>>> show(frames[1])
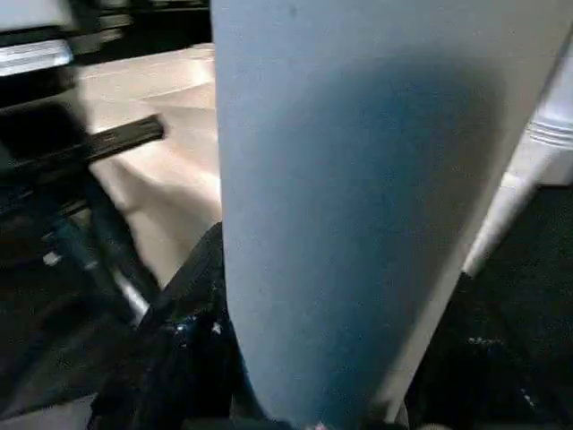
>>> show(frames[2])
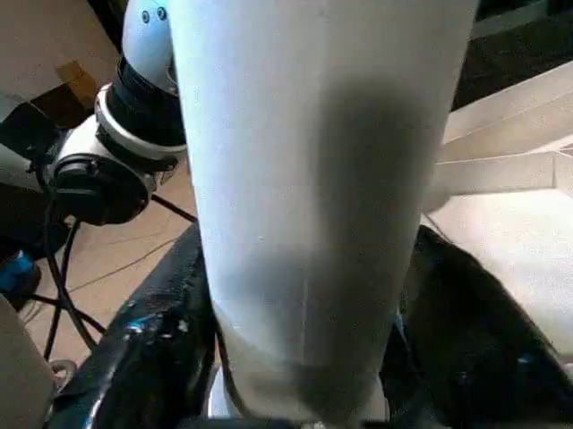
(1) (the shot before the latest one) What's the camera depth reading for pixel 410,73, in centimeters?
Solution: about 4 cm
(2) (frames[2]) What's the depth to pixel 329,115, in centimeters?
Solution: about 5 cm
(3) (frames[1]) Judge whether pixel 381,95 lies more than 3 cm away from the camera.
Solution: yes
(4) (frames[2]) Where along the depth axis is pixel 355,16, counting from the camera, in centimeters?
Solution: about 4 cm
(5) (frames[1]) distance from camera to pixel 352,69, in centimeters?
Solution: about 4 cm
